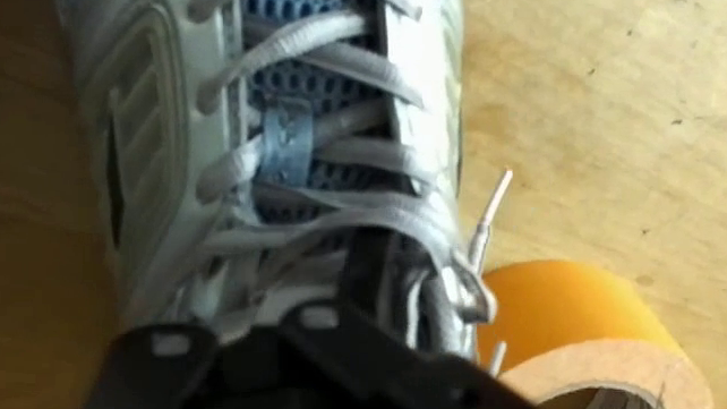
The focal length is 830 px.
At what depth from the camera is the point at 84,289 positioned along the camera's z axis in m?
0.278

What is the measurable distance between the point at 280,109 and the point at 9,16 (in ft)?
0.325

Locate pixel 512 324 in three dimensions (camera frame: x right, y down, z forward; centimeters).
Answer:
(5.1, 4.1, 28.3)

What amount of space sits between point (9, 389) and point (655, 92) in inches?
9.39

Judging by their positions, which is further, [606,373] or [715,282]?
[715,282]

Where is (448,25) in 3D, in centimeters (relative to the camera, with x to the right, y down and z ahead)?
(2.0, -4.1, 18.7)

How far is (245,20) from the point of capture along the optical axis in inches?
6.89

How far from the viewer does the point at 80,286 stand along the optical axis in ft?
0.910

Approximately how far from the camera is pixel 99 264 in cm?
27.5

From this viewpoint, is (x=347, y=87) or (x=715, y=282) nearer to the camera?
(x=347, y=87)

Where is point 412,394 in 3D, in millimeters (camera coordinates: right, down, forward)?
(6, 21, 93)

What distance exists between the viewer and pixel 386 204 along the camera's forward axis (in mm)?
170

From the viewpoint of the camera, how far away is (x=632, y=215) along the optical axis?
0.309 meters

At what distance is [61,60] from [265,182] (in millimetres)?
96

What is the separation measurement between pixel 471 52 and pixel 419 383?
183mm

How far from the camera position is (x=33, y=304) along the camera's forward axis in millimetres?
277

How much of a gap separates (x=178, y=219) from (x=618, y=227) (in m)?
0.187

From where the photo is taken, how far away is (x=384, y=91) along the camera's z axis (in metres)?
0.173

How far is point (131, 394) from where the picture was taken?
0.103 meters

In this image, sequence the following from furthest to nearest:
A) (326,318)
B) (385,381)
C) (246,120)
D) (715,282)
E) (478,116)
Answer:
(715,282) → (478,116) → (246,120) → (326,318) → (385,381)

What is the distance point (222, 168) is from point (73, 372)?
0.488ft

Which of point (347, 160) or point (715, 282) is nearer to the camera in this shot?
point (347, 160)

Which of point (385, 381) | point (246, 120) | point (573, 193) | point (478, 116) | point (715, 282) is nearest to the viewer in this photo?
point (385, 381)
